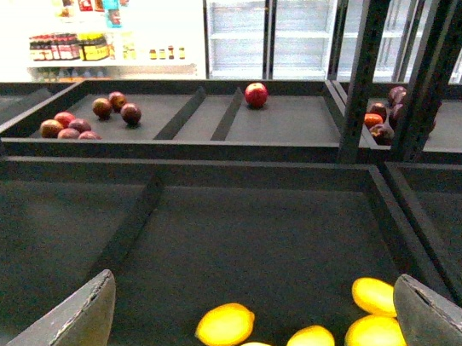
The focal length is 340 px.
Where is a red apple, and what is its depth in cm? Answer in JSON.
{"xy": [256, 94], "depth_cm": 146.7}
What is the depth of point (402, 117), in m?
0.856
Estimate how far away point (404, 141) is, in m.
0.864
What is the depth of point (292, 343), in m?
0.491
